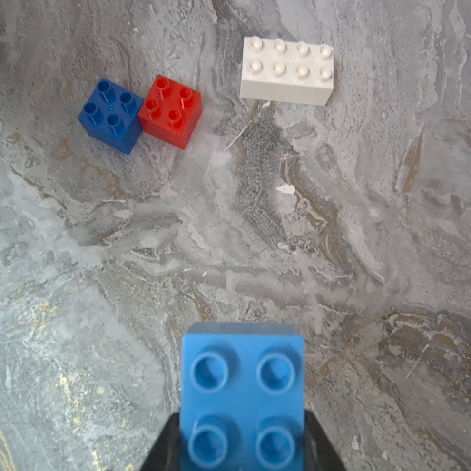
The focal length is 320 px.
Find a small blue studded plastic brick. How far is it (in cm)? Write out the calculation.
Location: (240, 411)
Opposite edges: (180, 430), (303, 430)
Size in pixels = 303 - 180 = 123 px
Actual size ≈ 3.1 cm
Depth = focal length * actual size / size in pixels = 320 * 3.1 / 123 = 8.1 cm
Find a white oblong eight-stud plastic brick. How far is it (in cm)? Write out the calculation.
Location: (288, 70)
Opposite edges: (242, 66), (333, 75)
Size in pixels = sqrt((333 - 242)^2 + (75 - 66)^2) = 91 px
Actual size ≈ 6.2 cm
Depth = focal length * actual size / size in pixels = 320 * 6.2 / 91 = 21.8 cm
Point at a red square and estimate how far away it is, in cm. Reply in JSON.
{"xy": [171, 109], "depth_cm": 20.5}
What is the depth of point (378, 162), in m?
0.232
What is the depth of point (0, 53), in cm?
22.8
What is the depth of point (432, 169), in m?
0.234
